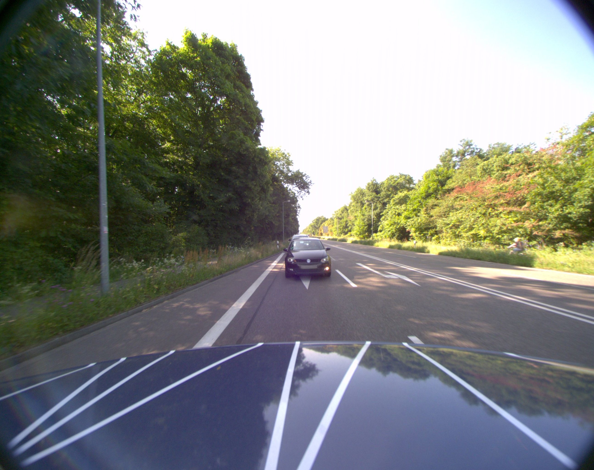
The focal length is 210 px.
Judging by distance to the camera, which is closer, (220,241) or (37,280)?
(37,280)

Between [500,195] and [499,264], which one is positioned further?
[500,195]

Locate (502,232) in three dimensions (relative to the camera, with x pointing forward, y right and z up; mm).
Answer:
(17481, 17140, 384)

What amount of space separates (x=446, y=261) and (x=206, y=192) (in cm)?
1738

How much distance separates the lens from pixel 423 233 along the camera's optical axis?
87.3 feet

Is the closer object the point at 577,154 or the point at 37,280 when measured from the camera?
the point at 37,280

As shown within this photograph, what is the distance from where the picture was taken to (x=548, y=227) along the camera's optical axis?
14.3 m

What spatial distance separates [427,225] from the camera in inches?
1095

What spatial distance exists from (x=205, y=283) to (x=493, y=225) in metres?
21.2

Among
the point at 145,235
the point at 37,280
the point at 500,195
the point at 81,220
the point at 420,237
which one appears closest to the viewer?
the point at 37,280

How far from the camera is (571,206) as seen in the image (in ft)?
44.3

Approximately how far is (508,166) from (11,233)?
30.3 metres

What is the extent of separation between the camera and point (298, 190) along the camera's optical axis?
3931cm

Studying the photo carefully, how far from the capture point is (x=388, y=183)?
152 ft

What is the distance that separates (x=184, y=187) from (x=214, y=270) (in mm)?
11927

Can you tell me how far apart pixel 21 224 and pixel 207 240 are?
987 cm

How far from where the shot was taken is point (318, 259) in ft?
24.3

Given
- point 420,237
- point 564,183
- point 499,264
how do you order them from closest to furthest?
point 499,264 < point 564,183 < point 420,237

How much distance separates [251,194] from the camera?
1663cm

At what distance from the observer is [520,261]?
35.9 ft

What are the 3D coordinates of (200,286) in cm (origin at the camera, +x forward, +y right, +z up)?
(676, -318, -161)

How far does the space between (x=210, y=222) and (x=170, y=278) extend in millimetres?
11461

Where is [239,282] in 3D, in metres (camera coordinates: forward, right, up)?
(7.63, -2.15, -1.66)
